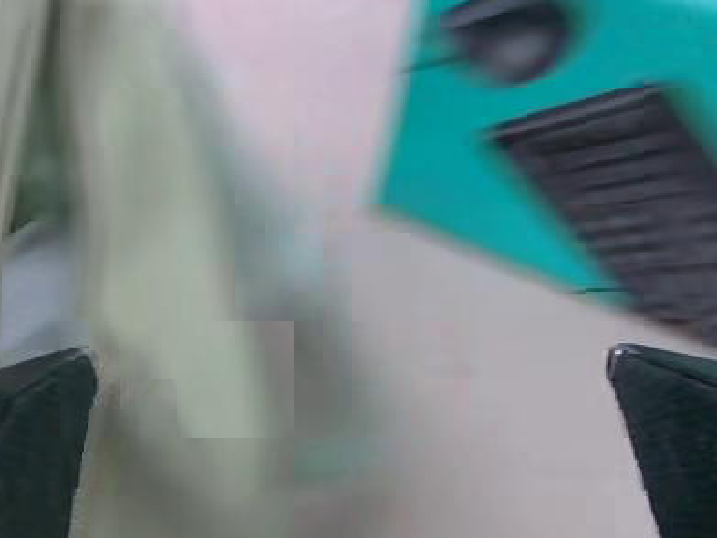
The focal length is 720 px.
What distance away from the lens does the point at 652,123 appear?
1.104 ft

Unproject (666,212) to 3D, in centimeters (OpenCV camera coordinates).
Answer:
(14.4, -2.7, 35.4)

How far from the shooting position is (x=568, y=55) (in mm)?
336

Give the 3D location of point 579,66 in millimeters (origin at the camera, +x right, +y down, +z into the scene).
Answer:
(99, -91, 336)

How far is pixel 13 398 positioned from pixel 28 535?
14 millimetres

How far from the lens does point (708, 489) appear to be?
83 mm

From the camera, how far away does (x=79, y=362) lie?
91 millimetres

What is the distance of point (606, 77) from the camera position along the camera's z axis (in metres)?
0.334

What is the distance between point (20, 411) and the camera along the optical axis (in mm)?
71

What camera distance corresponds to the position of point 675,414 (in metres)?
0.089

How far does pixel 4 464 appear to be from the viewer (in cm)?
6.6

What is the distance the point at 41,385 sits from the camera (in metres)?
0.078

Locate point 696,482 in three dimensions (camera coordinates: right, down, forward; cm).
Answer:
(3.9, 2.5, 8.5)
